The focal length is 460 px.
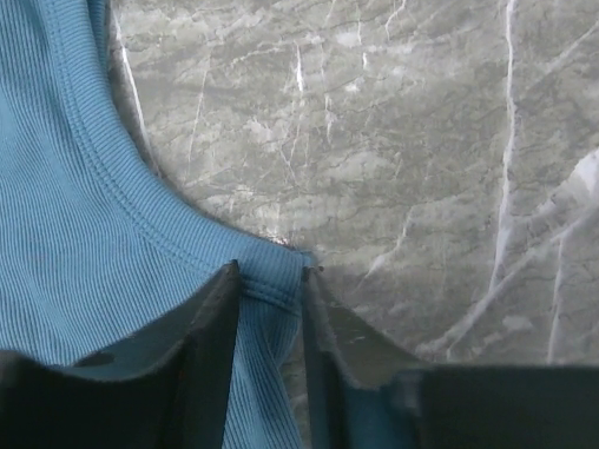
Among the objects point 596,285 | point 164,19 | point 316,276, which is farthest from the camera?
point 164,19

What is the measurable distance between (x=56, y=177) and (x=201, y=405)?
130mm

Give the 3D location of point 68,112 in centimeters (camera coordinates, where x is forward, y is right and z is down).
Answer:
(17.8, -9.1, -4.4)

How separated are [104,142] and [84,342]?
76mm

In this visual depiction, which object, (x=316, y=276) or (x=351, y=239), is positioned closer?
(x=316, y=276)

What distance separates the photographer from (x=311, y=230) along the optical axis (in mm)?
168

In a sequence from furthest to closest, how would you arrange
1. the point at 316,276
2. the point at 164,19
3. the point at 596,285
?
the point at 164,19 > the point at 596,285 > the point at 316,276

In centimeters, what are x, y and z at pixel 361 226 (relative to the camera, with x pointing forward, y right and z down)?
(16.6, 2.2, 0.1)

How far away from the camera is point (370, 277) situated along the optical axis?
6.45 inches

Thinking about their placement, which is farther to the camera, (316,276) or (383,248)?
(383,248)

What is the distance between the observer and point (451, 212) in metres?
0.162

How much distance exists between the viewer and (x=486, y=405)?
0.032 metres

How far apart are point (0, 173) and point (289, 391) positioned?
0.468 feet

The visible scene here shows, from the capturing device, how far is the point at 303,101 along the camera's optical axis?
172mm

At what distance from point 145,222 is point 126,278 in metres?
0.022

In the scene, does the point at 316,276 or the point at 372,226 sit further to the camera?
the point at 372,226

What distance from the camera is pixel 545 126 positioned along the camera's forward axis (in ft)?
0.524

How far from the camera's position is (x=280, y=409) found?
157 mm

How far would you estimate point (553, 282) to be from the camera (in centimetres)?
15.5

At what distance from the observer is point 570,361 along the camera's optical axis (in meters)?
0.153

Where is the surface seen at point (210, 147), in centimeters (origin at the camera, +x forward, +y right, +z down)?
(17.6, -3.4, -2.9)

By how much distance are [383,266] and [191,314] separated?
83mm

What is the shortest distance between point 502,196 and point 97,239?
0.489 ft
